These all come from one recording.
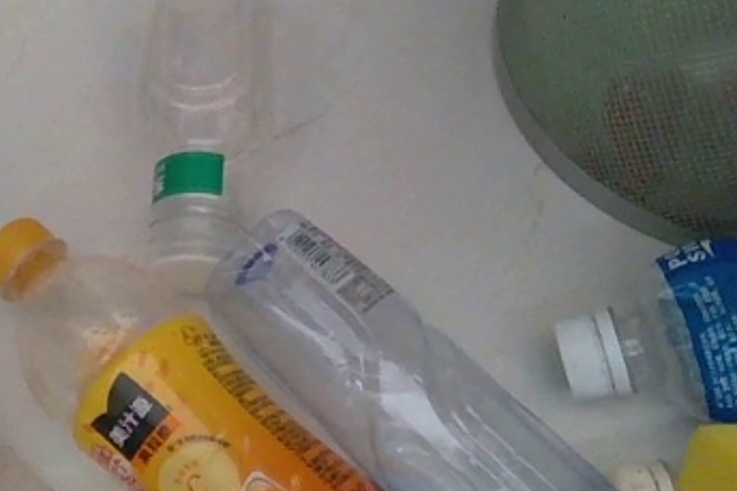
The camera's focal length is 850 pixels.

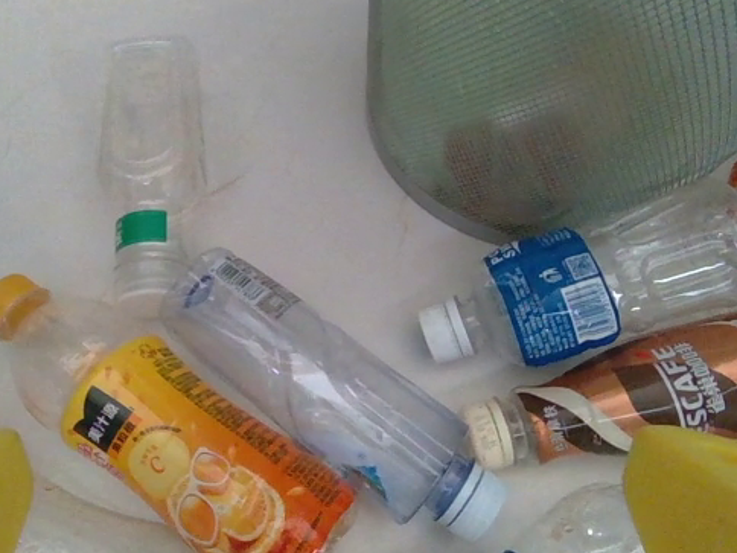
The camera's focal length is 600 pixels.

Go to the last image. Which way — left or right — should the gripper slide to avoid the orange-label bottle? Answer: right
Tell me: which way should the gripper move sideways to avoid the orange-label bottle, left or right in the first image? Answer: right
